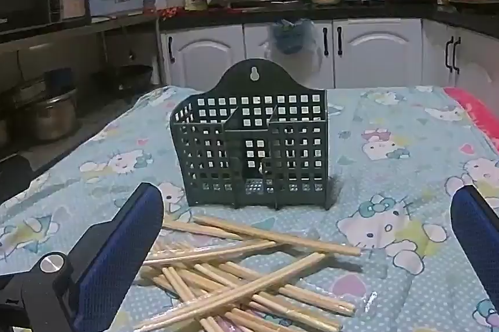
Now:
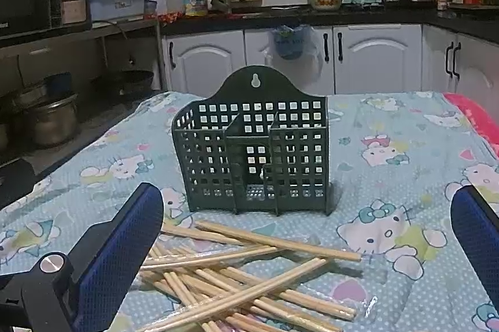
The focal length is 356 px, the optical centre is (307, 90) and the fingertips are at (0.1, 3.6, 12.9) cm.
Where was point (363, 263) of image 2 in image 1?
[362, 258]
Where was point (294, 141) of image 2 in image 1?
[293, 135]
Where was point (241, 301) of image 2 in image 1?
[240, 296]
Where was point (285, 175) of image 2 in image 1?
[284, 169]
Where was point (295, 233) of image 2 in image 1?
[294, 227]
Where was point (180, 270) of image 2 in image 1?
[178, 265]
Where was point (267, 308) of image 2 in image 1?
[266, 303]
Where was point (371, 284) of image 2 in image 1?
[371, 279]
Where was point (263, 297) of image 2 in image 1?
[262, 292]
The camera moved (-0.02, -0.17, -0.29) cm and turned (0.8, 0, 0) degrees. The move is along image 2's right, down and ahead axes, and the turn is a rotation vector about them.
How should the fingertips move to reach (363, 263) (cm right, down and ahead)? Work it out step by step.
Match in image 1: (362, 258)
Lens distortion: too large to triangulate
Depth ≈ 30.4 cm
Right of the camera ≈ 5.2 cm
Down from the camera ≈ 16.3 cm
Offset = (right, down, depth) - fingertips = (5.2, 16.3, 30.4) - (0.1, 3.6, 12.9) = (5.1, 12.7, 17.5) cm
Is that point where the fingertips would close? no
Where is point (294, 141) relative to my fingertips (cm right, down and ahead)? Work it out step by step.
Match in image 1: (293, 135)
Lens distortion: small
With the camera's turn undone = (293, 135) rotated by (-0.8, 0, 0) degrees = (293, 140)
Disparity in x = 293 - 294 = -1 px, too small to triangulate
Depth ≈ 37.7 cm
Right of the camera = (x - centre x) * depth / focal length = (294 - 307) * 37.7 / 356 = -1.4 cm
Down from the camera = (y - centre y) * depth / focal length = (141 - 90) * 37.7 / 356 = 5.4 cm
Offset = (right, down, depth) - fingertips = (-1.4, 5.4, 37.7) - (0.1, 3.6, 12.9) = (-1.5, 1.8, 24.8) cm
Is that point where the fingertips would close? no
